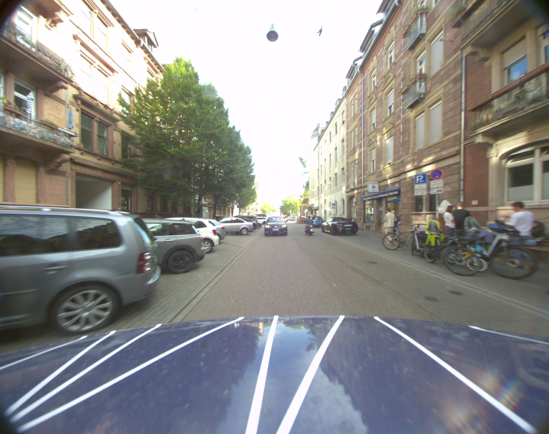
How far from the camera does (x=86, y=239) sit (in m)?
2.63

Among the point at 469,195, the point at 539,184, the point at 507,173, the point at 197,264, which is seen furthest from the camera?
the point at 469,195

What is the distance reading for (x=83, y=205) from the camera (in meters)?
14.5

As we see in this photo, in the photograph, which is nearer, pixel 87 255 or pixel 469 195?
pixel 87 255

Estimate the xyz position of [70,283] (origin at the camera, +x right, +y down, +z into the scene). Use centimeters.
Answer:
(-255, 83, 247)

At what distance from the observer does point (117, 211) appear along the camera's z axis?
14560 mm

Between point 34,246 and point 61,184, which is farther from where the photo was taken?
point 61,184

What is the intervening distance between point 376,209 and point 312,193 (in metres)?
27.2

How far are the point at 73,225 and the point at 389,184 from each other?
1604cm

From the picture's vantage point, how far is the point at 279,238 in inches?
578

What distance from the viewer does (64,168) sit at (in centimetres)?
1092

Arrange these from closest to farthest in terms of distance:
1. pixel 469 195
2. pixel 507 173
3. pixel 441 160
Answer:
pixel 507 173 → pixel 469 195 → pixel 441 160

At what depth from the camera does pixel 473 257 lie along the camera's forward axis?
456 centimetres

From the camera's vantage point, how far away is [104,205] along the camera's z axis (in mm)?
14450

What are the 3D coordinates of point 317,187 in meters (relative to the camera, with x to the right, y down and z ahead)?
(8.94, -6.05, 40.04)

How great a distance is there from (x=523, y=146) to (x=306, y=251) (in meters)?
8.19

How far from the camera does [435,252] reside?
6.01 meters

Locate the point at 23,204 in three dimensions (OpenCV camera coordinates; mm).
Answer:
(-11797, -598, 9331)

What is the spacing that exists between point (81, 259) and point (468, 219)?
10.2m

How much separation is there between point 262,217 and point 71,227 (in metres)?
35.9

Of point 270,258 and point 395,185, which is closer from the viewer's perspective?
point 270,258

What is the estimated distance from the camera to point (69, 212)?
11.3m

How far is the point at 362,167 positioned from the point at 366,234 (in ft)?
23.5
